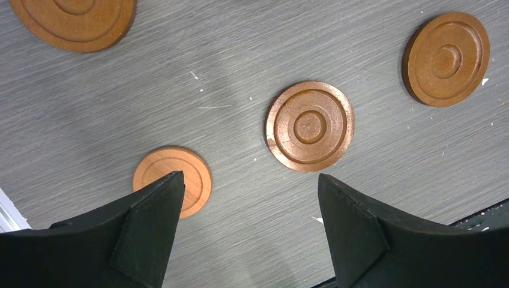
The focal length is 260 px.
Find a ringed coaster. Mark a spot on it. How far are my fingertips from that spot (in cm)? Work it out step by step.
Where the fingertips would meet: pixel (250, 176), depth ~ 14.9 cm
Ringed coaster: pixel (310, 122), depth ~ 30.9 cm
Ahead = object depth - fingertip depth = 30.9 - 14.9 = 16.0 cm
Right of the fingertips ~ 6.9 cm
Down from the fingertips ~ -4.5 cm
Distance = sqrt(ahead**2 + right**2 + down**2) = sqrt(16.0**2 + 6.9**2 + (-4.5)**2) = 18.0 cm
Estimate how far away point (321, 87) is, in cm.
29.6
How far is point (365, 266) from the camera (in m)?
0.086
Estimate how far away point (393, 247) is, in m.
0.070
